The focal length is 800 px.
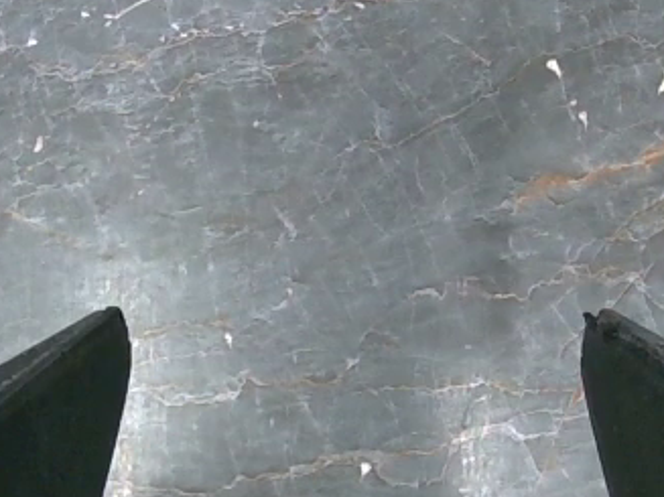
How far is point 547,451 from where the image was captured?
1.072 feet

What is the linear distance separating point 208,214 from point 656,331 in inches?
7.67

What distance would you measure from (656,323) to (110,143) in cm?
24.4

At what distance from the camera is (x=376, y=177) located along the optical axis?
335 millimetres

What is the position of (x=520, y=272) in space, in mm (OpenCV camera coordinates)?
(79, 10, 329)

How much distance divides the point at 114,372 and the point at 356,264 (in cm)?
19.8

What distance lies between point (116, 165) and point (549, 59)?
0.622 ft

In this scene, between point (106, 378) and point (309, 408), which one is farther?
point (309, 408)

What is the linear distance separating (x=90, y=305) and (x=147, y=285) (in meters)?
0.03

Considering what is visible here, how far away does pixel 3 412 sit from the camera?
100 millimetres

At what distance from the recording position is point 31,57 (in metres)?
0.35

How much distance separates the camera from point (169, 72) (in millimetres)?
344

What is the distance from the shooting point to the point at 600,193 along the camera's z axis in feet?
1.07

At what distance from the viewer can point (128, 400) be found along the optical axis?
344 mm

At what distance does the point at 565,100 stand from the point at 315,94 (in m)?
0.10

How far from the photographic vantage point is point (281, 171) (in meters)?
0.34

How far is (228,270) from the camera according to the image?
341 mm

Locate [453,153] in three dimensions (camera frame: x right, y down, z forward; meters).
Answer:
(0.051, -0.040, 0.332)

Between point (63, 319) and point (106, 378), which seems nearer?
point (106, 378)

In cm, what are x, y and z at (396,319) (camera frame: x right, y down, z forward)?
(2.8, 3.0, 33.3)

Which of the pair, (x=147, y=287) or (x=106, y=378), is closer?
(x=106, y=378)
